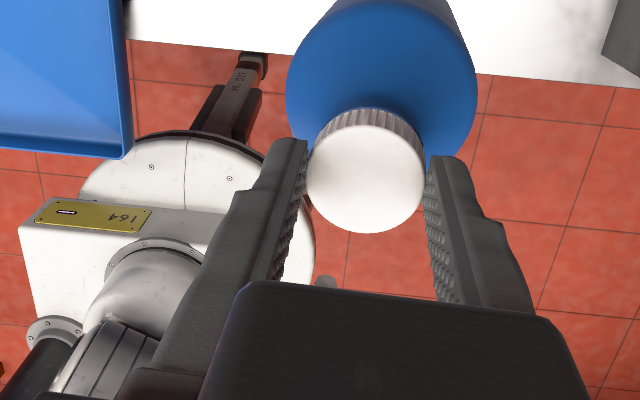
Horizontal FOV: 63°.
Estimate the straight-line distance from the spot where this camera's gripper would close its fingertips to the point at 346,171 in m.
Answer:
0.008

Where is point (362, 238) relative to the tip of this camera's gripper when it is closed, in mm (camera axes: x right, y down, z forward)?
(122, 133, 1528)

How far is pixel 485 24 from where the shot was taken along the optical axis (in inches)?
20.02

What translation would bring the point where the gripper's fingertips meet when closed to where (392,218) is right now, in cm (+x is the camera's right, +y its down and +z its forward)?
(0.9, 1.5, 0.1)

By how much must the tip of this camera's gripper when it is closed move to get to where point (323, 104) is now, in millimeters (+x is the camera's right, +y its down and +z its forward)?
(-13, -27, 34)

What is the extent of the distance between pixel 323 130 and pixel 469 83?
7.7 centimetres

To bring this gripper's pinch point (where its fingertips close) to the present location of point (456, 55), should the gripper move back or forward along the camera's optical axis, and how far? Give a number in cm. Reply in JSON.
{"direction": "forward", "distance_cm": 4.2}

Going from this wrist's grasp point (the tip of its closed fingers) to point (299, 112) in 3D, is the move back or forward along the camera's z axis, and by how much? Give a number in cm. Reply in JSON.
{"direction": "forward", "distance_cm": 5.3}

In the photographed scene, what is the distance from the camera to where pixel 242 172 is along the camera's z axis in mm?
656

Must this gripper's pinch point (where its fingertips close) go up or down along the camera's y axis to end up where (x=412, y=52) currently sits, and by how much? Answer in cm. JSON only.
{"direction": "up", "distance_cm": 4.7}

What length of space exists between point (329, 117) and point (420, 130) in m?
0.034

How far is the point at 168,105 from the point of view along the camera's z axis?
1.520 meters

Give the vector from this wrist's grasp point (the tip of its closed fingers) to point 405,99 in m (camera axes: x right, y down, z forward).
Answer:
(0.016, -0.027, 0.023)

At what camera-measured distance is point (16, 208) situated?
1723 mm

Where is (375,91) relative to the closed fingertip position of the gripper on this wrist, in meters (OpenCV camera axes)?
(0.005, -0.030, 0.022)

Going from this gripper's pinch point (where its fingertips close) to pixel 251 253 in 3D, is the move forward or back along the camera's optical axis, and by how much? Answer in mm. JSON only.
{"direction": "back", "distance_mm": 60}

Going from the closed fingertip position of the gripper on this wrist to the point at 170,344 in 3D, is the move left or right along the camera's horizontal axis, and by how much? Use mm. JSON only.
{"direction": "left", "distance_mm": 39}

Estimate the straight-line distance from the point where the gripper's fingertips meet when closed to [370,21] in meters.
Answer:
0.072

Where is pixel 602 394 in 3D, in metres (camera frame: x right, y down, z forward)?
(1.050, 0.723, 1.958)

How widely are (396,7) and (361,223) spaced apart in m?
0.095
